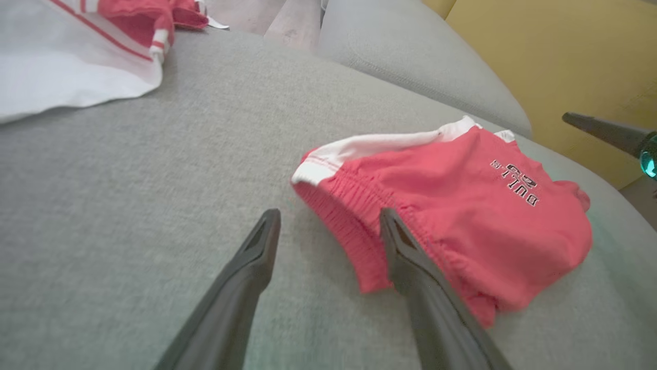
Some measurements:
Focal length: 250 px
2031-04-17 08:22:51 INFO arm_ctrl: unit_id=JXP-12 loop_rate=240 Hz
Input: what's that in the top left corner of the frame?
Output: white and red cloth
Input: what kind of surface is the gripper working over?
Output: A grey fabric surface that looks like a sofa seat.
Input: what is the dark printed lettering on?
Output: The lettering is on the red garment.
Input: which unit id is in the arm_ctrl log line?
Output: JXP-12
Input: From this vantage point, how far off is the point seen at (x=565, y=51), in inches? Round it. Leave out the unit.
Output: 26
